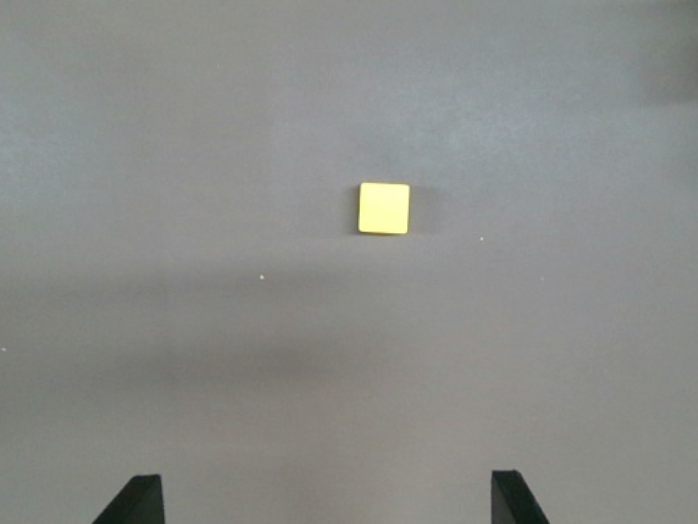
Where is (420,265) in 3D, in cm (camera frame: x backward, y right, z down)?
(-61.8, 8.0, 0.4)

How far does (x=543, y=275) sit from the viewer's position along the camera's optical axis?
2.012ft

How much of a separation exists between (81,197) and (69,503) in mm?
373

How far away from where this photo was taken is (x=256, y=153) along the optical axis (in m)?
0.610

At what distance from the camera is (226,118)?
1.990ft

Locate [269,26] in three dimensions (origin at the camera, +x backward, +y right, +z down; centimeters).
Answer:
(-59.1, -8.2, -24.6)

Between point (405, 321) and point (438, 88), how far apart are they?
25.5 centimetres

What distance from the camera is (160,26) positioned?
59.6 cm

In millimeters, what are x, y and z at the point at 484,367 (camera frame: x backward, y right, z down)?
(-630, 155, 122)

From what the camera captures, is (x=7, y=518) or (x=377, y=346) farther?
(x=7, y=518)

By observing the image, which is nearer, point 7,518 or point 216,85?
point 216,85

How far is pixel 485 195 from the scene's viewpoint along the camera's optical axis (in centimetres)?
60.5

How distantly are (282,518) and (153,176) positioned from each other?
1.413 ft

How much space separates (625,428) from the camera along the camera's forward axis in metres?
0.633

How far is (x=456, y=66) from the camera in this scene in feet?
1.929

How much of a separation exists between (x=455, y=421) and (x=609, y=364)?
187mm

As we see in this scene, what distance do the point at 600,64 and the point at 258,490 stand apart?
61.6 centimetres

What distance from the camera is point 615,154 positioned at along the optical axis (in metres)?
0.591

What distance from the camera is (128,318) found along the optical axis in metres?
0.642

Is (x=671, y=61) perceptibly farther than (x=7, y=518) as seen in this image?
No

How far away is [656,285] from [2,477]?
0.806 m
